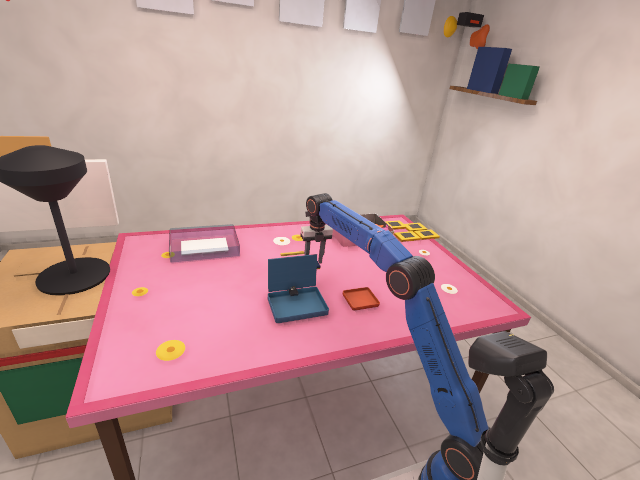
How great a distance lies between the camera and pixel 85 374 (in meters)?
1.051

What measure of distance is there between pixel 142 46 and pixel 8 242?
190.0cm

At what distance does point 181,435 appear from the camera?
1.633m

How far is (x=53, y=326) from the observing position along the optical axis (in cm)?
123.2

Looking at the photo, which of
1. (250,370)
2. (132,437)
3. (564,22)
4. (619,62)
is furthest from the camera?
(564,22)

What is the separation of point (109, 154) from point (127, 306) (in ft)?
6.257

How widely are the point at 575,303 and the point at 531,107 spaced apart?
1.489m

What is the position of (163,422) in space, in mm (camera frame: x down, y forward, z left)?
(881, 1668, 755)

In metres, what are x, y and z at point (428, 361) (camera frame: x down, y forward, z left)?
(0.382, 1.087, -0.341)

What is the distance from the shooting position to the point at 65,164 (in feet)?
3.885

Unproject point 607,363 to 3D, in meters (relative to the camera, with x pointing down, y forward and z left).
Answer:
(0.807, 2.257, -1.878)

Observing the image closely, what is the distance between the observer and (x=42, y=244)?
112.12 inches

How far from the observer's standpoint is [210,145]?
2941 millimetres

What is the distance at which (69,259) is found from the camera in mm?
1402

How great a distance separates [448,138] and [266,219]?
201.6cm

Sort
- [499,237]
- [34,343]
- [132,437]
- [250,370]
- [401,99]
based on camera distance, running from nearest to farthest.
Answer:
[250,370]
[34,343]
[132,437]
[499,237]
[401,99]

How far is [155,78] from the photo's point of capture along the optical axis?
101.53 inches

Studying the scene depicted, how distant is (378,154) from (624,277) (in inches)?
86.43

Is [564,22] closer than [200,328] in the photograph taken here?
No

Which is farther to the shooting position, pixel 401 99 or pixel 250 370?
pixel 401 99

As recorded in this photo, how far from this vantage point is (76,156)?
1253 millimetres

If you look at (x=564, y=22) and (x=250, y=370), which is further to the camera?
(x=564, y=22)

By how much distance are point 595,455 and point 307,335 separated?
168.2cm
